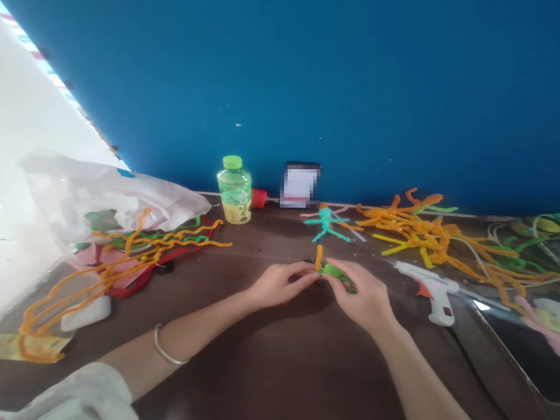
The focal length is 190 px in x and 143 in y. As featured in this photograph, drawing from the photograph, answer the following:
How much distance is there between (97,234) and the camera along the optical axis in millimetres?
322

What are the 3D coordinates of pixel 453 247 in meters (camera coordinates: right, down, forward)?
(0.413, 0.119, 0.478)

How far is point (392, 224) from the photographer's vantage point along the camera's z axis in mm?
425

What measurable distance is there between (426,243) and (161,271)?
0.548 m

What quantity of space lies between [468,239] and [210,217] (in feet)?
1.999

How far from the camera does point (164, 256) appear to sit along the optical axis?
0.350m

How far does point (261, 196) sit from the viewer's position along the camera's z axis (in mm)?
459

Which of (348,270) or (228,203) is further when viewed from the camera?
(228,203)

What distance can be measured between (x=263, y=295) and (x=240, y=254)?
13.9 centimetres

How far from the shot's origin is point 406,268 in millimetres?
385

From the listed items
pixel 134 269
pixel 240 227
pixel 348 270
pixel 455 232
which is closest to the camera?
pixel 348 270

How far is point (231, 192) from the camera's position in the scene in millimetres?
336

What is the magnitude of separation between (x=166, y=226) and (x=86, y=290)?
0.580 ft

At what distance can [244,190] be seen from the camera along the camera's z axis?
1.115 feet

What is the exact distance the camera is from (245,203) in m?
0.376

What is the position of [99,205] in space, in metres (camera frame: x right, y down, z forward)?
(-0.328, -0.011, 0.315)

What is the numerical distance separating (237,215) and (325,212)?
218 millimetres

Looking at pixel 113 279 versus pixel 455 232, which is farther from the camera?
pixel 455 232

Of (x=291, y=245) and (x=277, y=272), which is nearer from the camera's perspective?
(x=277, y=272)

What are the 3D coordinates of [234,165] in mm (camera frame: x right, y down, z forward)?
(-74, -98, 299)

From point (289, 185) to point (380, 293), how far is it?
34.2cm

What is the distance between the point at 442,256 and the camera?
0.415 m

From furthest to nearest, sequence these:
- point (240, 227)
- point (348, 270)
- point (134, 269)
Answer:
point (240, 227) → point (134, 269) → point (348, 270)
